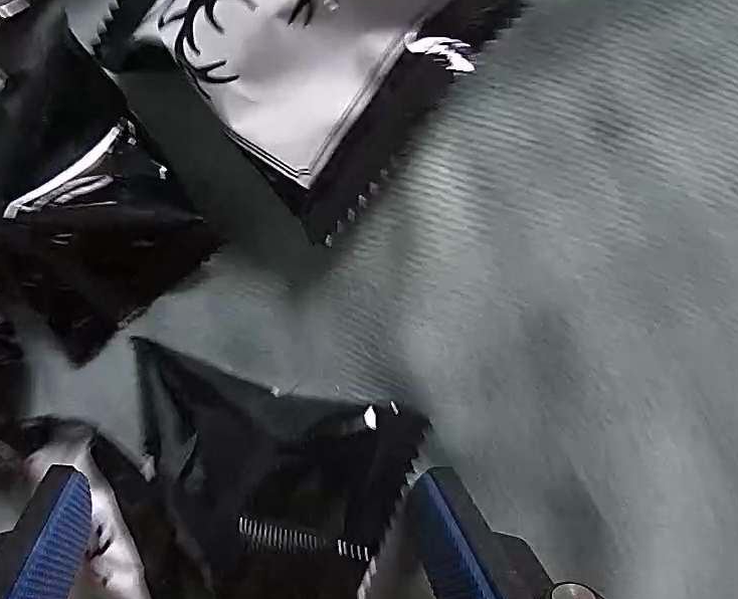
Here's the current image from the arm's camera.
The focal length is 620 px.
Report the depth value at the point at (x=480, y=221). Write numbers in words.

ten centimetres

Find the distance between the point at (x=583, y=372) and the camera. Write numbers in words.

ten centimetres

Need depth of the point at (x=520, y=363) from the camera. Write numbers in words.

ten centimetres

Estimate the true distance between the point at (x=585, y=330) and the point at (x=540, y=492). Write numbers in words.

three centimetres

